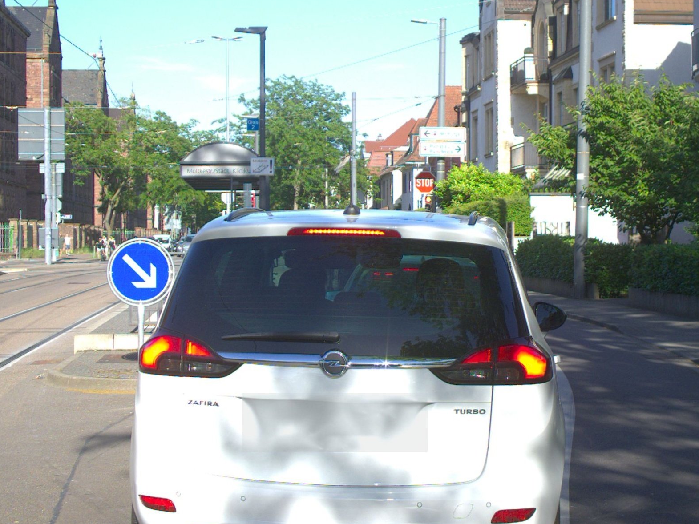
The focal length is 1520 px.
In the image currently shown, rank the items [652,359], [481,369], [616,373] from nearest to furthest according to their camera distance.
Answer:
[481,369] < [616,373] < [652,359]

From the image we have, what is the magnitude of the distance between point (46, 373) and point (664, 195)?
67.6ft

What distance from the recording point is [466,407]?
5.82 m

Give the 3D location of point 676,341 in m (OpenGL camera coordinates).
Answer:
(4.83, -1.17, -22.60)

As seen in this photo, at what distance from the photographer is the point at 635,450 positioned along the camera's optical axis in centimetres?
1136

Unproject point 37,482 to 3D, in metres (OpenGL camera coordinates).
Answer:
(-1.94, -1.36, -9.48)

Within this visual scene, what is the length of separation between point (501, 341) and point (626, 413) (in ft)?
26.9

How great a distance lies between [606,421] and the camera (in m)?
13.1

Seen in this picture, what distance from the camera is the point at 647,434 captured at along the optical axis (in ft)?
40.2

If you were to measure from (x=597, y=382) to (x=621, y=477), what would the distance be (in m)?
6.28

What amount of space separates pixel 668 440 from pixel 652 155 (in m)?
19.2

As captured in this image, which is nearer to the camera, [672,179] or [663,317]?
[663,317]

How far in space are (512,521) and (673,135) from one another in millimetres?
25919

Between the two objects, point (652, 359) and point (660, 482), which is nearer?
point (660, 482)

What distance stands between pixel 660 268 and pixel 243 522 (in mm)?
24656

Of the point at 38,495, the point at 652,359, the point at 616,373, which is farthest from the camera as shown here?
the point at 652,359

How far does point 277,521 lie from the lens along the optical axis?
578 cm

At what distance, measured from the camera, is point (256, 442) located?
5.86m

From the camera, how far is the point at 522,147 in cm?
6696

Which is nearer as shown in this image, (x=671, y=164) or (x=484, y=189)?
(x=671, y=164)

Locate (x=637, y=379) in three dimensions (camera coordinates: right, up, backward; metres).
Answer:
(3.17, -1.28, -16.81)

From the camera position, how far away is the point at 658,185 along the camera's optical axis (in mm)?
34115

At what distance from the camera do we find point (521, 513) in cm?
581
